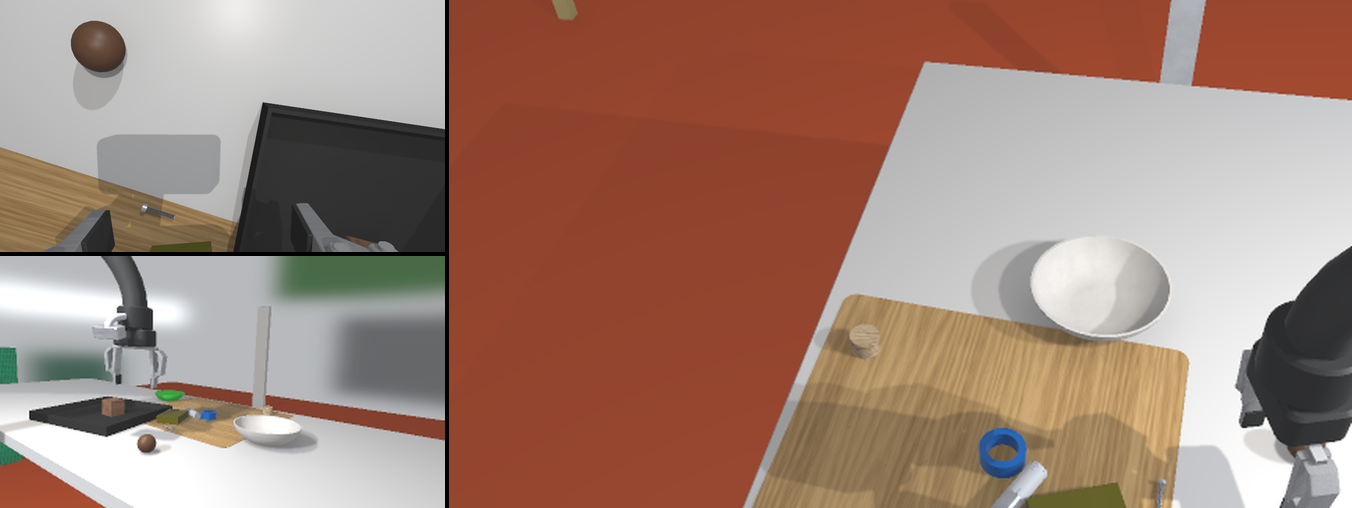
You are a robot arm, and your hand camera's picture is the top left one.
more distant of the ball seen at (98, 46) / the tray seen at (347, 182): The tray
proximity winner pixel (205, 158) vs pixel (135, 19): Pixel (135, 19)
real distance the bolt seen at (156, 211) to the ball seen at (98, 46): 153 millimeters
viewer distance to the bolt seen at (156, 211): 238 millimeters
